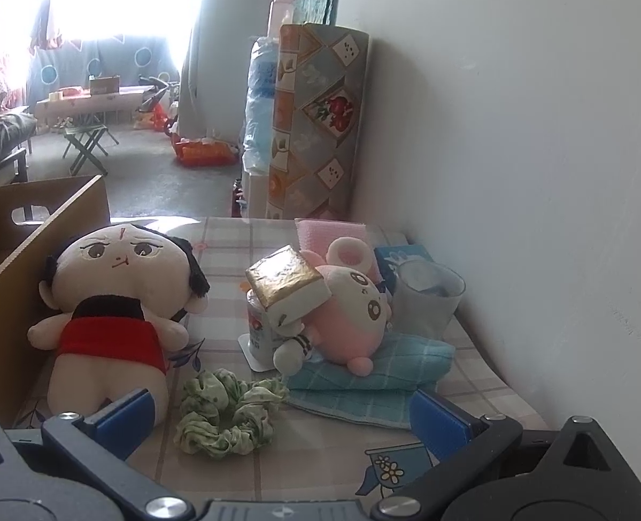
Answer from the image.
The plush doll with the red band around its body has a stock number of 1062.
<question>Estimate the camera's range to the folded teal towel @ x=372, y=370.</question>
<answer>It's roughly 33.3 centimeters from the lens.</answer>
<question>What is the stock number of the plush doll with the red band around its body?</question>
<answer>The stock number of the doll is 1062.</answer>
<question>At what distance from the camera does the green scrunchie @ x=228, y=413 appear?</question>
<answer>The depth is 28.1 centimeters.</answer>
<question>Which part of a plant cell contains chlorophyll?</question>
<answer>Chlorophyll is contained in the chloroplasts.</answer>
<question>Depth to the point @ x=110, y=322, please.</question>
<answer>About 28.1 centimeters from the camera.</answer>
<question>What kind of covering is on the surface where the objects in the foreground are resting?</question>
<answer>The objects are resting on a light-coloured, checked covering with printed decorations.</answer>
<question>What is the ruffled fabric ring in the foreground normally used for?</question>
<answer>It is normally used for tying back hair.</answer>
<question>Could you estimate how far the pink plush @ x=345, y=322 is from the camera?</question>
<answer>Approximately 33.6 centimeters.</answer>
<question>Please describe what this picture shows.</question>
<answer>A gripper with blue pads faces a table holding soft toys, a scrunchie, a folded cloth and other small items, with a bright room visible in the background.</answer>
